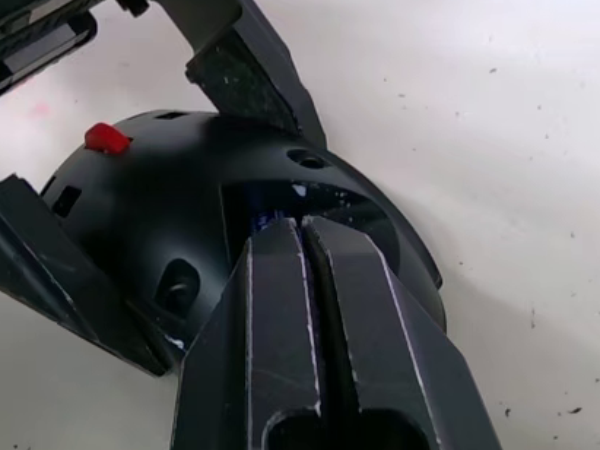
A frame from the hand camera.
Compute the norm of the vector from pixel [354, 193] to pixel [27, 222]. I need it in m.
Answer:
around 0.067 m
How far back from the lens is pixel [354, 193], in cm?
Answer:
around 12.6 cm
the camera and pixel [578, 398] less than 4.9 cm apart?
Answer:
no
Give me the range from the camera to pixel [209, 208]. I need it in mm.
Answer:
around 115 mm
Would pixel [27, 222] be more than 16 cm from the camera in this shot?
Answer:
no
